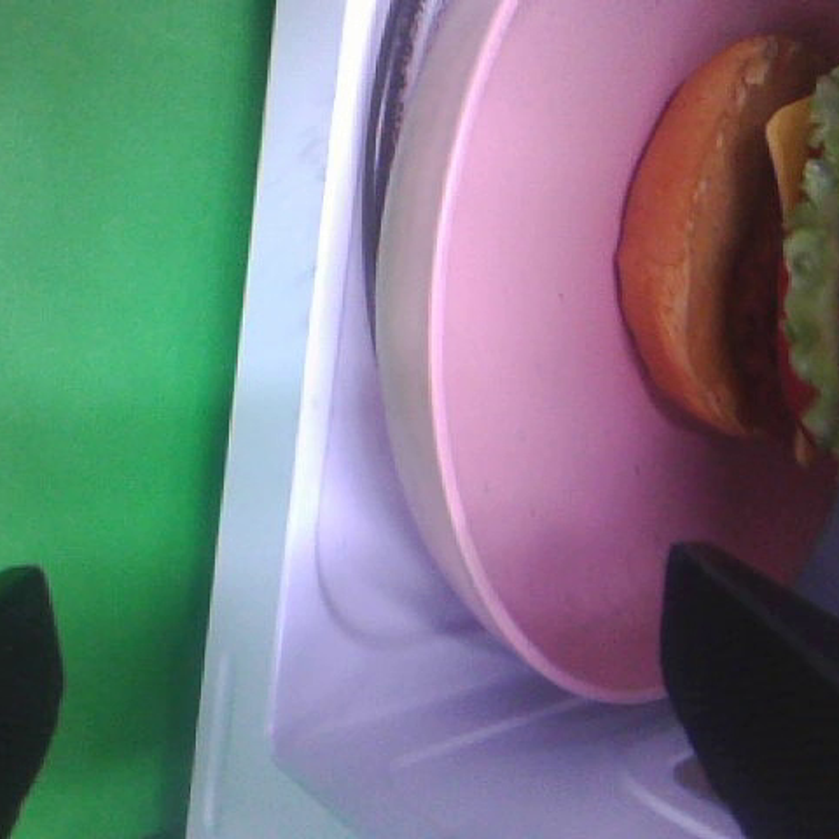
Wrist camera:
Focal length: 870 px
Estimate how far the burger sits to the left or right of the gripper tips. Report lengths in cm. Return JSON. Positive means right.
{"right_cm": 10.4}
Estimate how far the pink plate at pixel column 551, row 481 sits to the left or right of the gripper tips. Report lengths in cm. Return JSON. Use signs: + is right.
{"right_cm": 5.3}
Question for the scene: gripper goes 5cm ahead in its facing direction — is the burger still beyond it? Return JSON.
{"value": true}
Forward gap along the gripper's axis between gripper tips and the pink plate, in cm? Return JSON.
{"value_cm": 9.5}
